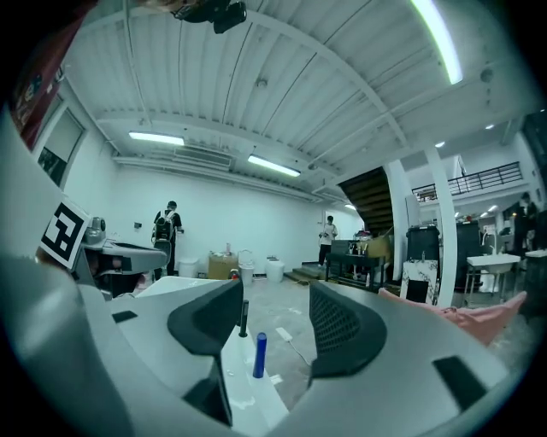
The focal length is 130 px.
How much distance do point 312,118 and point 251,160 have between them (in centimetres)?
133.8

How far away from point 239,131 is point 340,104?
5.454 ft

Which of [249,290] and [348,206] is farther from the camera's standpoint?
[348,206]

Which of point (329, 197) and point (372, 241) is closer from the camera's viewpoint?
point (372, 241)

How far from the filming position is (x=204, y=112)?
157.1cm

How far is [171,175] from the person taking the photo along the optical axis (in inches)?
108.32

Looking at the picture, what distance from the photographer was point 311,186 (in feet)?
13.433

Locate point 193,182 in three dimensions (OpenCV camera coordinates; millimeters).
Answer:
(-2173, -909, 3002)

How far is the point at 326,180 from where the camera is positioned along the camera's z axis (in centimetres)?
356.1

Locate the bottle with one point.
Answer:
(259, 356)

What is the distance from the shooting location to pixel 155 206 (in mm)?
2510

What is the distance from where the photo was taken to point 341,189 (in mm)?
3750

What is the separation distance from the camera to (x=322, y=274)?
312.1 centimetres

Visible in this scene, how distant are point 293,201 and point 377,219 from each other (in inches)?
110.93

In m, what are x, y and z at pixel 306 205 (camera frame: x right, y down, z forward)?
(1.083, -0.406, 4.513)

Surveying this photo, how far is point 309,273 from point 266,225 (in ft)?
5.997

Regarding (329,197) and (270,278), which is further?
(329,197)

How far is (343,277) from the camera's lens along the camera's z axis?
90.96 inches
